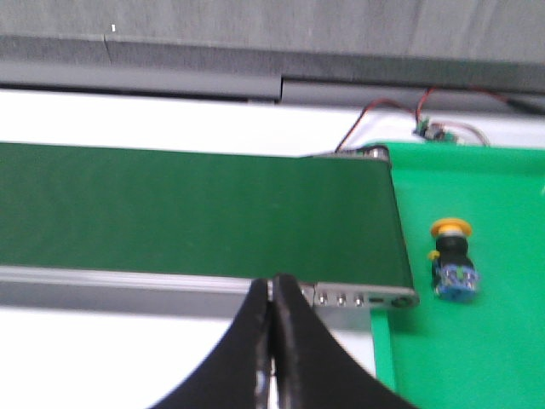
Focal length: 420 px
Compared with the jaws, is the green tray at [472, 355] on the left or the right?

Easy: right.

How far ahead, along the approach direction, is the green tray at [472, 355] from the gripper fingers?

6.8in along the approach axis.

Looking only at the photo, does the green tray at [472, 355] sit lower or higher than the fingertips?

In the photo, the green tray at [472, 355] appears lower than the fingertips.

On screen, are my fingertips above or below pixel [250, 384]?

The fingertips appear above pixel [250, 384] in the picture.

